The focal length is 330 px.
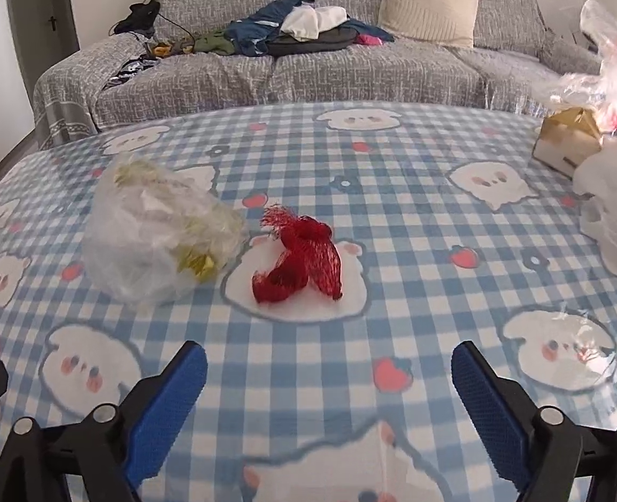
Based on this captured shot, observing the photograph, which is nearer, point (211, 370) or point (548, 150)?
point (211, 370)

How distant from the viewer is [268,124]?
0.41m

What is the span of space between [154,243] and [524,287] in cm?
26.3

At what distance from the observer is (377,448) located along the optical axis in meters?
0.15

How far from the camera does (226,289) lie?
9.01 inches

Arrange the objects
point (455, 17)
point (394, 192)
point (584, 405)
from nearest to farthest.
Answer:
point (584, 405) < point (394, 192) < point (455, 17)

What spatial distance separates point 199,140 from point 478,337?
38.3 centimetres

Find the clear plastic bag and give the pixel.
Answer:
(159,236)

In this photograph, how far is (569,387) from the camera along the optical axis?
0.15m

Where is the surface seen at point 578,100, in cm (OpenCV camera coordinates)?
(36.2, -21.0, 30.1)

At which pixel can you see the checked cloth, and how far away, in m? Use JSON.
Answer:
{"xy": [378, 209], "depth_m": 0.281}

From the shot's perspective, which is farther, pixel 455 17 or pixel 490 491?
pixel 455 17

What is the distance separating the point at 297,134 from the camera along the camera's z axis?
0.39 m

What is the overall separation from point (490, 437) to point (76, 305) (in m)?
0.29

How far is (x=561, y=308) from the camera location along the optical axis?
0.642ft

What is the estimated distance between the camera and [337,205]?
287 mm

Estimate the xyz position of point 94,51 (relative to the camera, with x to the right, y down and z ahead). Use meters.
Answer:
(-0.829, -0.756, 0.885)

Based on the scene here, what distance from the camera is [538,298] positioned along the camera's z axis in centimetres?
20.5

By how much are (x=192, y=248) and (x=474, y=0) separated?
5.291 ft
